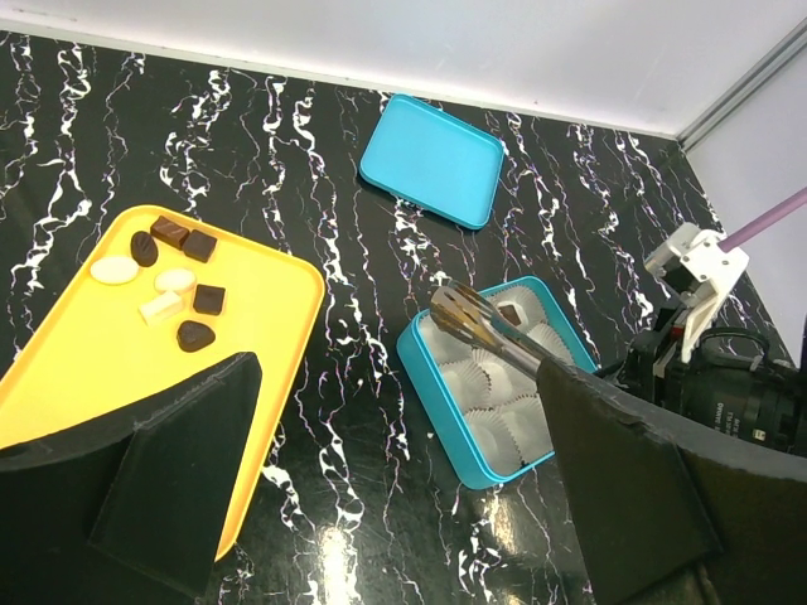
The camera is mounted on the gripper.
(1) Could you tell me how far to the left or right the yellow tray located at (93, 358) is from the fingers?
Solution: left: 0.275 meters
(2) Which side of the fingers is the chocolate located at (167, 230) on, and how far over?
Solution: left: 0.241 meters
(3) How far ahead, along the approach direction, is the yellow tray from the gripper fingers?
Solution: 0.162 meters
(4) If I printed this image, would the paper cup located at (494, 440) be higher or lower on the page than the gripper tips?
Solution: lower
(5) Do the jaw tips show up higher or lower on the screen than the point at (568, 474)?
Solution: higher
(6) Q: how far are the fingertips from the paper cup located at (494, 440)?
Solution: 0.386 meters
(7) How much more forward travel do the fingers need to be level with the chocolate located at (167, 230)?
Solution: 0.297 meters
